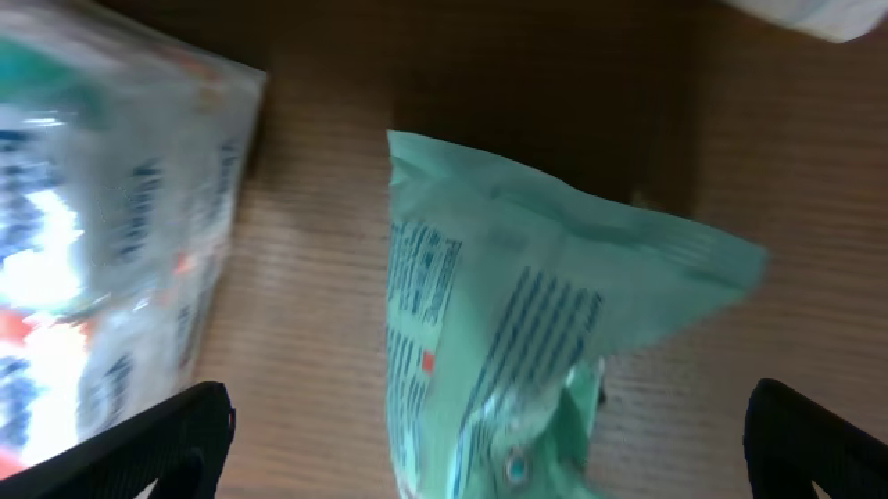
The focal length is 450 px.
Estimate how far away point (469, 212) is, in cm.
10.4
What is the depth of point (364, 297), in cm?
14.1
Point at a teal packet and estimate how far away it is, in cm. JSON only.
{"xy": [547, 276], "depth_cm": 9.5}
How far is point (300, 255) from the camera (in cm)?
13.8
